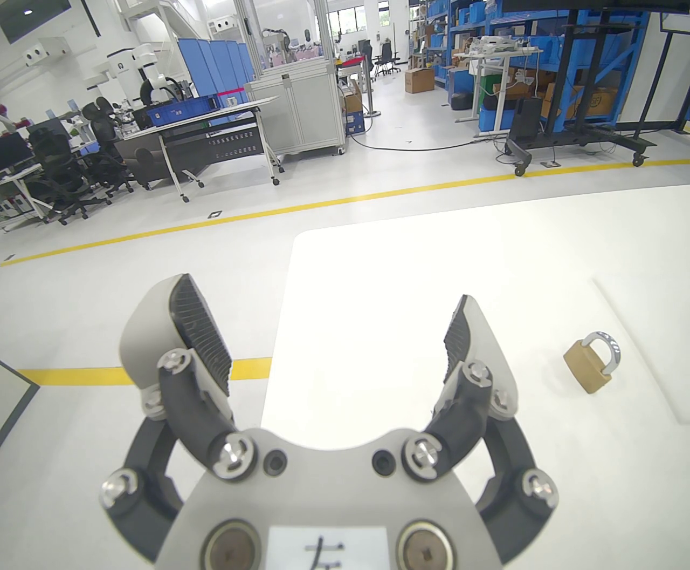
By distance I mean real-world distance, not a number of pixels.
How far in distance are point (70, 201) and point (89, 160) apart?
715 millimetres

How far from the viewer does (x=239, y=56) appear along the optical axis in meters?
6.418

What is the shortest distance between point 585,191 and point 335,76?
2.516m

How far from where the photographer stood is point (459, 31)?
435.3cm

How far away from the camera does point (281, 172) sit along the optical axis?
9.861ft

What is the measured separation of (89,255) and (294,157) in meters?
2.516

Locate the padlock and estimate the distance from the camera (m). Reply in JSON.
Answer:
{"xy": [590, 363], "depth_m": 0.235}

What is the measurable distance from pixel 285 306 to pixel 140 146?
3943 mm

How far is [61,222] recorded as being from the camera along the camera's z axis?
320.4 centimetres

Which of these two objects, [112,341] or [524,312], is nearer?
[524,312]

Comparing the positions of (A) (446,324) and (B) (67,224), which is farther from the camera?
(B) (67,224)

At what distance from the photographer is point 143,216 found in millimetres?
2808

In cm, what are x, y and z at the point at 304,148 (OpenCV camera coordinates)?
(-38.1, -168.3, 313.5)

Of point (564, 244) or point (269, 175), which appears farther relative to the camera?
point (269, 175)

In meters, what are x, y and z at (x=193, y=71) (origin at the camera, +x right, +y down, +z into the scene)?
(-3.183, -4.804, 5.453)

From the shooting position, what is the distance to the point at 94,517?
840 mm

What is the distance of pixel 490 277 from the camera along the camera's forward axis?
0.367 m

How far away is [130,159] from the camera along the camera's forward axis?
10.392 ft
